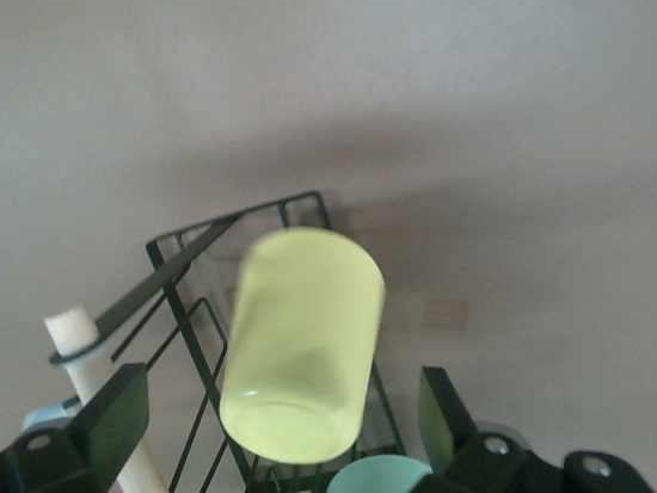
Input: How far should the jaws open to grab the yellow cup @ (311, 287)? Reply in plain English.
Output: For the yellow cup @ (311, 287), the width is 6.3 cm.
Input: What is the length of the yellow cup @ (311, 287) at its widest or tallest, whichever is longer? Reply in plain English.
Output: The estimate for the length of the yellow cup @ (311, 287) is 10.1 cm.
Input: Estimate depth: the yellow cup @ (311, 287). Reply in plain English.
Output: The yellow cup @ (311, 287) has a depth from the camera of 20.3 cm.
